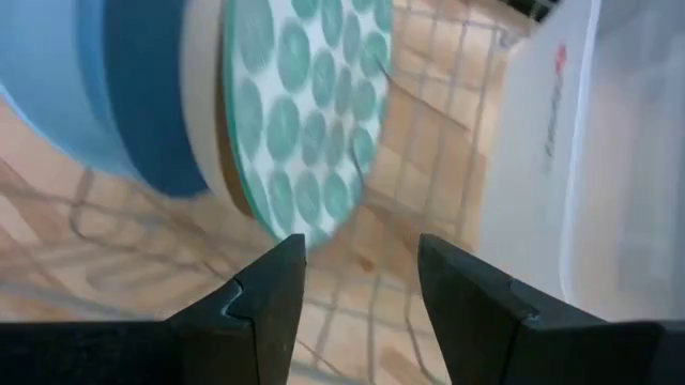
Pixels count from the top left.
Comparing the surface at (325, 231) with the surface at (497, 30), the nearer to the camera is the surface at (325, 231).
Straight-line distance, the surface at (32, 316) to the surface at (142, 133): 25.0cm.
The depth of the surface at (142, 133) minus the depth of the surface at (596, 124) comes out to -13.2cm.
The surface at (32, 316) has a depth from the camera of 30.0cm.
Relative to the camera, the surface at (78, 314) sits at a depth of 29.9cm.
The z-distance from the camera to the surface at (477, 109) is 31.7cm.
